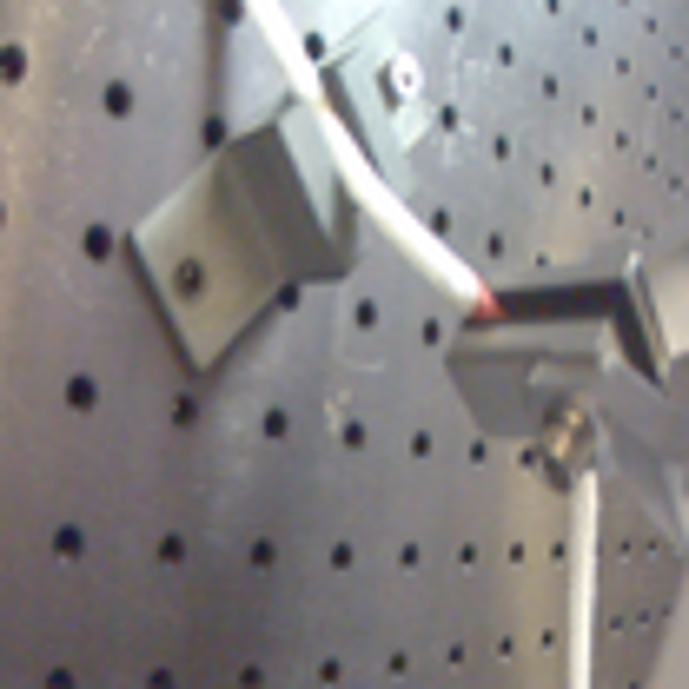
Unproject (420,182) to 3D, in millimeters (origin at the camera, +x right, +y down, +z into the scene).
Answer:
(23, -36, 204)

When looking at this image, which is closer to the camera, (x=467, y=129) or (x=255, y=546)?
(x=255, y=546)

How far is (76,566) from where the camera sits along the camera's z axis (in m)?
0.145

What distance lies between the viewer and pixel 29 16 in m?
0.135

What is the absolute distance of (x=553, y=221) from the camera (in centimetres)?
24.3

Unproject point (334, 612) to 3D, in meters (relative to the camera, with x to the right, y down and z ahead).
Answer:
(-0.003, 0.056, 0.188)

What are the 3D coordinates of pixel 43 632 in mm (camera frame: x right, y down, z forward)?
(-67, 48, 140)

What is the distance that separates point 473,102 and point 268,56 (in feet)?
0.250

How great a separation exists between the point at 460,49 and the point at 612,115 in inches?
3.62

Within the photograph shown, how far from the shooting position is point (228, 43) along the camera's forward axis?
164 mm

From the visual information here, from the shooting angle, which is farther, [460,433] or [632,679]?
[632,679]

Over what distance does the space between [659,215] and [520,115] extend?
10.3 centimetres

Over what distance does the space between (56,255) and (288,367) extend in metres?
0.063

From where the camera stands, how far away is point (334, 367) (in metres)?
0.186

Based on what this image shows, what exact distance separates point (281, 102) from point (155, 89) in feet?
0.100

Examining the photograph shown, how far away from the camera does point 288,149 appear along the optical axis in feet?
0.471

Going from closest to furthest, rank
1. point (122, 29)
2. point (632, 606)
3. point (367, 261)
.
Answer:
point (122, 29)
point (367, 261)
point (632, 606)

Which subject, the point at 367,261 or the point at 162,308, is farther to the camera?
the point at 367,261

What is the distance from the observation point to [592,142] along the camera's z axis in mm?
259

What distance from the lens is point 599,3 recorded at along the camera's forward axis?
0.862 ft

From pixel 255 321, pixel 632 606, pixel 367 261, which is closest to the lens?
pixel 255 321

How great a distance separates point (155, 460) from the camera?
0.156 metres

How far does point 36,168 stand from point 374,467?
0.108 m
